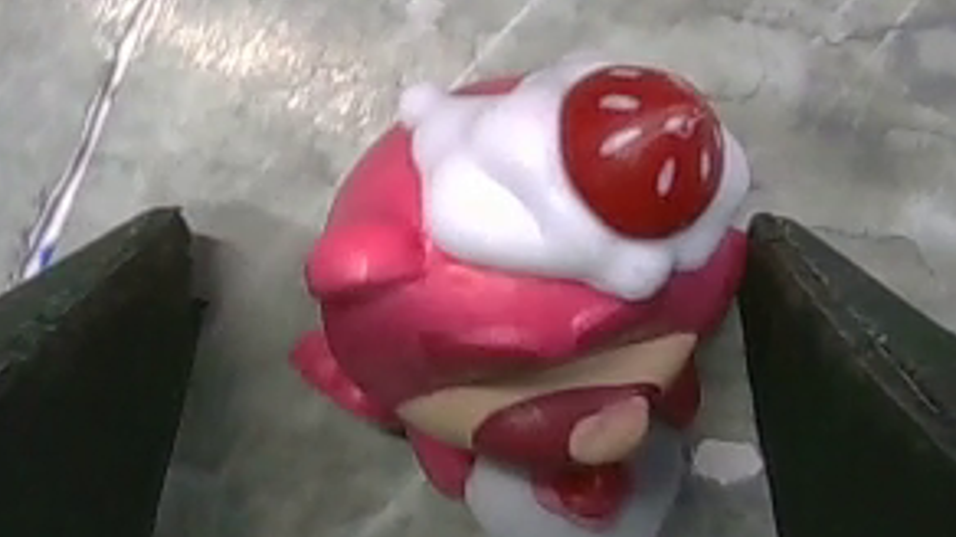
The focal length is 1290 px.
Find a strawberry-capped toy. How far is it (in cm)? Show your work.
Location: (525, 266)
Edge pixels: (320, 239), (696, 344)
Apparent size = √((696 - 320)² + (344 - 239)²) = 390 px
Physical size ≈ 3.8 cm
Distance from the camera = focal length × physical size / apparent size = 1290 × 3.8 / 390 = 12.6 cm
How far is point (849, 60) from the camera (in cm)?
16.0
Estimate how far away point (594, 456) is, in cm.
12.4
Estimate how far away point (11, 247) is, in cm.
15.3
